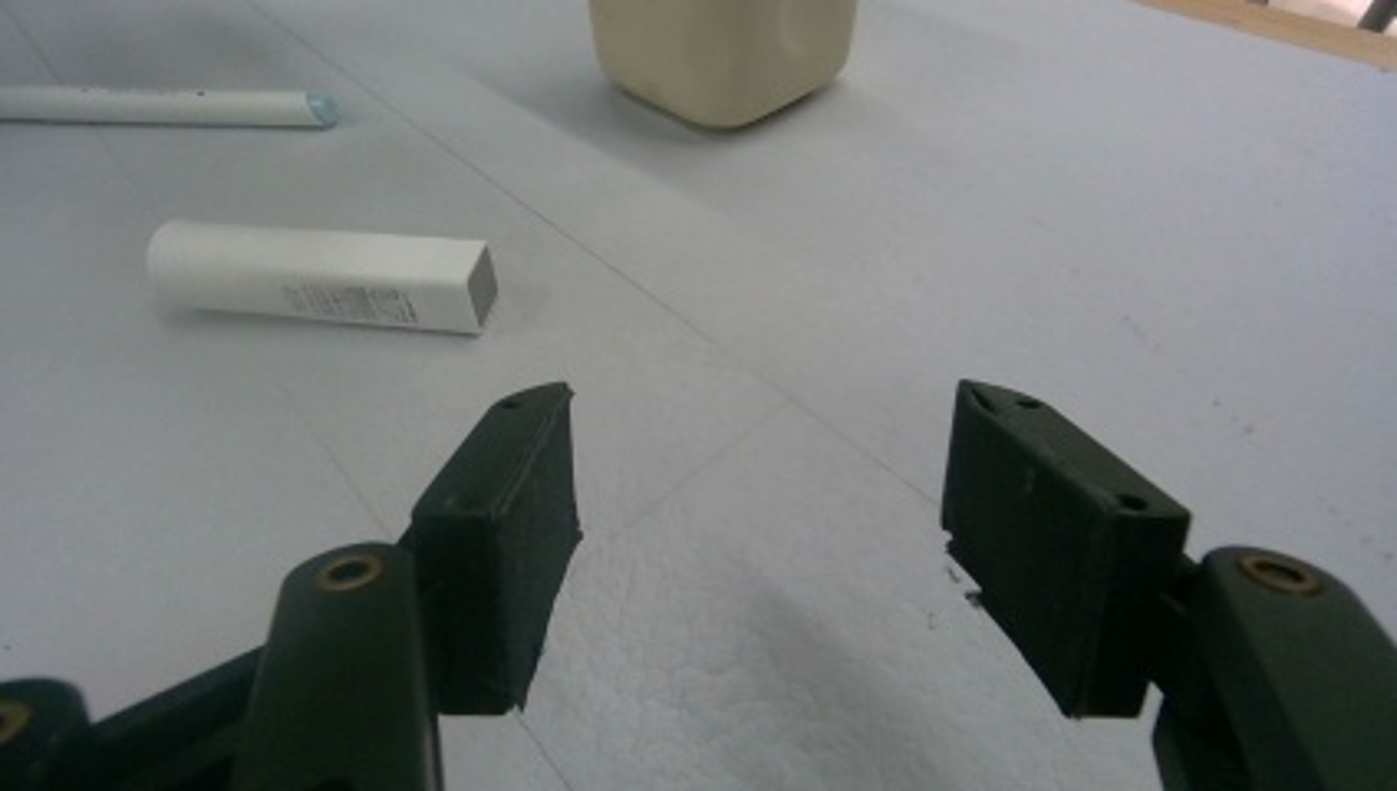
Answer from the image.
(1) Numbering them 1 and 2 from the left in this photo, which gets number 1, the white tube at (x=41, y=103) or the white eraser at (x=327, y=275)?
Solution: the white tube
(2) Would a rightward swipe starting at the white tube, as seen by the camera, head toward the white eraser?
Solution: yes
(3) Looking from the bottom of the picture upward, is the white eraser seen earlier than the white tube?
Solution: yes
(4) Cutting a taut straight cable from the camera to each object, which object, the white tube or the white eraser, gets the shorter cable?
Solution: the white eraser
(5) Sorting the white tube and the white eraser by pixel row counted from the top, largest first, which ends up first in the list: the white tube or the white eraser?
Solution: the white eraser
